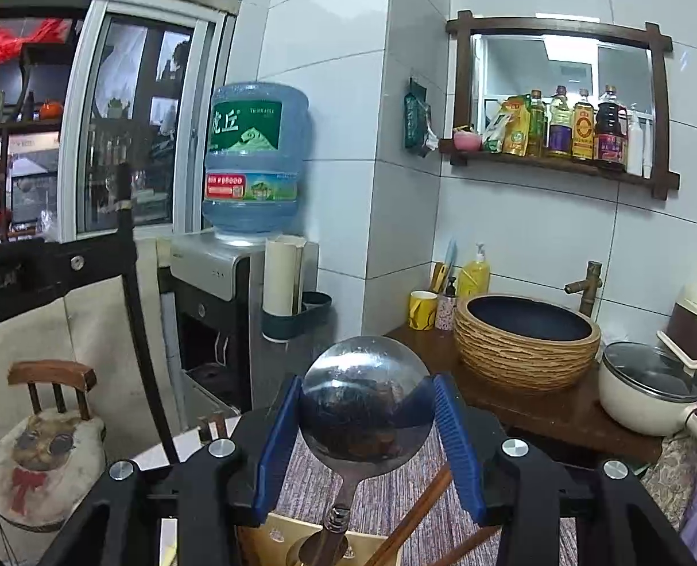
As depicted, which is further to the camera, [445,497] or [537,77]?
[537,77]

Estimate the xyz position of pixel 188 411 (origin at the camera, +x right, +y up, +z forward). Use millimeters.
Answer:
(-533, -417, 1025)

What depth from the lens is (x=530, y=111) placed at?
0.83 metres

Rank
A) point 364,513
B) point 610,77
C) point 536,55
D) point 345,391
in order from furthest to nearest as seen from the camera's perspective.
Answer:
point 536,55 > point 610,77 > point 364,513 > point 345,391

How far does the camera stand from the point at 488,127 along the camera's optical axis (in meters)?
0.92

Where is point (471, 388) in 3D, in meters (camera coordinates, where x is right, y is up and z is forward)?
(0.268, -0.233, 0.720)

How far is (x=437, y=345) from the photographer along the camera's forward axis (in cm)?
94.7

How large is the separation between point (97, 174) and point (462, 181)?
110.9cm

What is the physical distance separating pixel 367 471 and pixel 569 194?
105.5cm

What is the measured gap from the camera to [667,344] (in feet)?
1.64

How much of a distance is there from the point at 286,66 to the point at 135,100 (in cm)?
47.3

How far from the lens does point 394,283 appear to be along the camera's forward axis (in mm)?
1003

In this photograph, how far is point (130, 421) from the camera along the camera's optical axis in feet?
2.86

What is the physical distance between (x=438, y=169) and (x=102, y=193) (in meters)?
1.03

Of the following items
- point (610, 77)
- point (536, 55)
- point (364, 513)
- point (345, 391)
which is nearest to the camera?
point (345, 391)

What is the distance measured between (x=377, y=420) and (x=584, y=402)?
78.0cm

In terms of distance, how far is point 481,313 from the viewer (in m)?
0.91

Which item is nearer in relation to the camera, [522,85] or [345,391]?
[345,391]

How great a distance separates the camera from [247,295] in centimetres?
78.0

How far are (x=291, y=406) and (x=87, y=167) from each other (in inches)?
38.65

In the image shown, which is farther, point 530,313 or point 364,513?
point 530,313

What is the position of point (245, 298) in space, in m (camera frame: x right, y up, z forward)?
(-0.234, -0.034, 0.779)

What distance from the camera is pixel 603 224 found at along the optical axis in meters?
0.83
